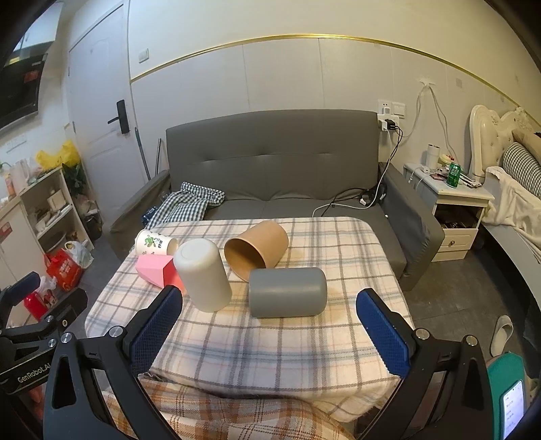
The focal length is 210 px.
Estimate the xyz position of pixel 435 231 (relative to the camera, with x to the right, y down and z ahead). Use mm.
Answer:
(535, 12, 520)

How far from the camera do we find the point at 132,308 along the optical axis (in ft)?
0.979

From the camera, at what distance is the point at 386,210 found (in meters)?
0.859

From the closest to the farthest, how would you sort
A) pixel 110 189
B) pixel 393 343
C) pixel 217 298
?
pixel 393 343
pixel 217 298
pixel 110 189

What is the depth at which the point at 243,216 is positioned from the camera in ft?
3.084

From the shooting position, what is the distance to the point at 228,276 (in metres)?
0.367

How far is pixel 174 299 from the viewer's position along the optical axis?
9.3cm

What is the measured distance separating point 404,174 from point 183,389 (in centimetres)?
133.5

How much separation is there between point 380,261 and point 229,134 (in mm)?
911

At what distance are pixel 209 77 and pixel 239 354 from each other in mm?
1217

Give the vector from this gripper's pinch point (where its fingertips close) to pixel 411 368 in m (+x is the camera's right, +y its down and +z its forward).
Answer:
(0.046, 0.010, -0.084)

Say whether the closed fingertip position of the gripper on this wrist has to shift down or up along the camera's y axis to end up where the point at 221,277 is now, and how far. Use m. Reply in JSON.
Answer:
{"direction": "down", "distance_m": 0.035}

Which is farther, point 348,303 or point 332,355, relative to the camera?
point 348,303

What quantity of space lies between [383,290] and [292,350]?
180 mm

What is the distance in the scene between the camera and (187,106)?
990 millimetres

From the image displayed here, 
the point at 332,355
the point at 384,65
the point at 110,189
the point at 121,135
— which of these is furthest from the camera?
the point at 110,189

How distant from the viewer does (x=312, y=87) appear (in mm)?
868

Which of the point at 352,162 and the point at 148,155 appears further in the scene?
the point at 148,155

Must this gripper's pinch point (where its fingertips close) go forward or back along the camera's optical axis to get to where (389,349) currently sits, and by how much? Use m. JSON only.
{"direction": "back", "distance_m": 0.065}

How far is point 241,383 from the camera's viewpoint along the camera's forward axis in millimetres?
201

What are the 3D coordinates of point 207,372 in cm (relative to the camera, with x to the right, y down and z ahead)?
(-8.2, 18.8, 21.4)

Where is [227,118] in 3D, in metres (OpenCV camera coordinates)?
(-0.222, -0.556, 0.942)

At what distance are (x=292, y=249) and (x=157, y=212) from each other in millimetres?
769

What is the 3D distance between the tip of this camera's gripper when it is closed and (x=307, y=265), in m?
0.254

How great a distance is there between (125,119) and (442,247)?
2.165 meters

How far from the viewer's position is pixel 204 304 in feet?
0.950

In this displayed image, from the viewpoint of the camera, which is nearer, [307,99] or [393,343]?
[393,343]
